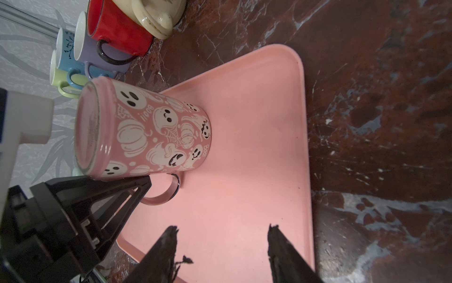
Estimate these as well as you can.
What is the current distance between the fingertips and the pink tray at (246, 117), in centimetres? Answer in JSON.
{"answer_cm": 11.5}
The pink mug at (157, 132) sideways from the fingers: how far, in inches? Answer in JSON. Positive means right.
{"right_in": -2.3}
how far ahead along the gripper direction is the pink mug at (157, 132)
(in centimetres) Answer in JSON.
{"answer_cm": 7.1}
